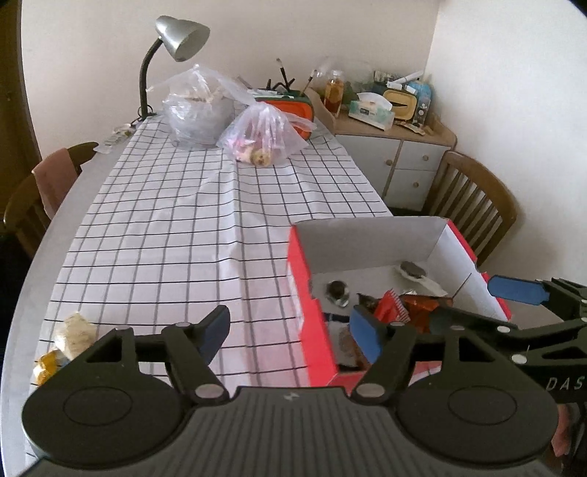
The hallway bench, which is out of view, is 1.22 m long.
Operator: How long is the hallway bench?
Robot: The hallway bench is 1.22 m long.
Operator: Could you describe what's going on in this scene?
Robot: A long table with a checked cloth stands in a room with pale walls, with plastic bags and a lamp at its far end. An open box holding several items sits on the right side, and black gripper equipment fills the bottom of the view. Wooden chairs and a cabinet with things piled on top are around the table.
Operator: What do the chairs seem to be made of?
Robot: Brown wood
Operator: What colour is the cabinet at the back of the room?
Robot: The cabinet's front is white, with a brown top.
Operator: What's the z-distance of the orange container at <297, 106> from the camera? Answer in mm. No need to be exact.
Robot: 673
